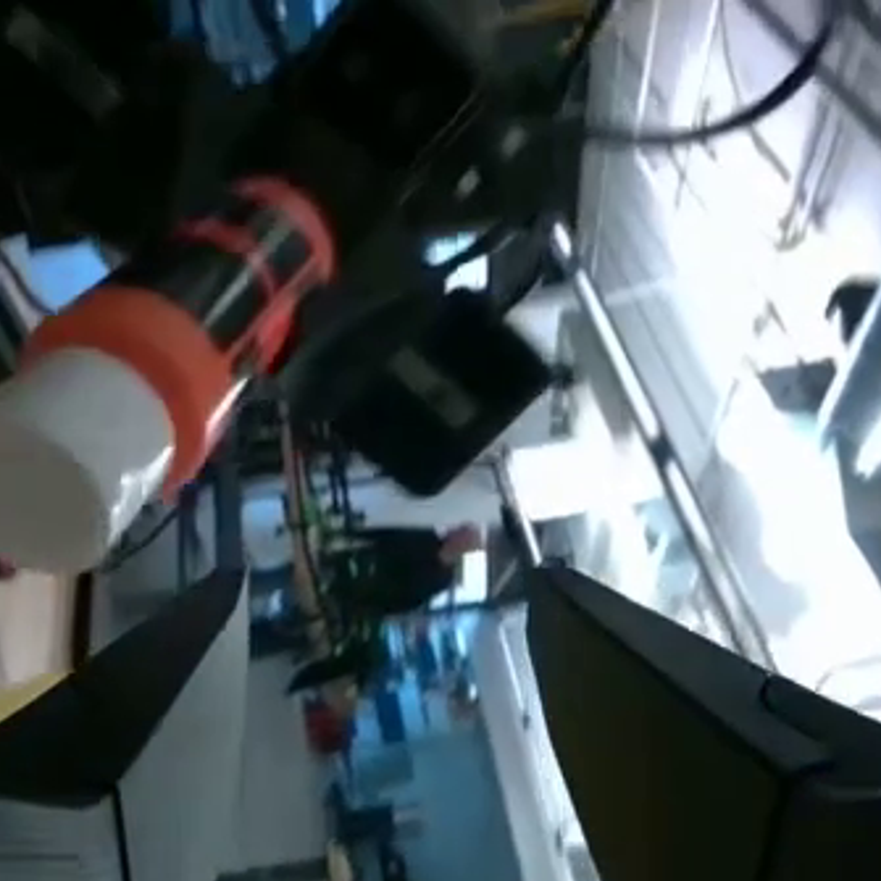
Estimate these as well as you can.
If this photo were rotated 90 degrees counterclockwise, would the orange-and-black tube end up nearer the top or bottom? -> Bottom.
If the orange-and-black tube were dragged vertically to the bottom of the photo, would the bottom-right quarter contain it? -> No.
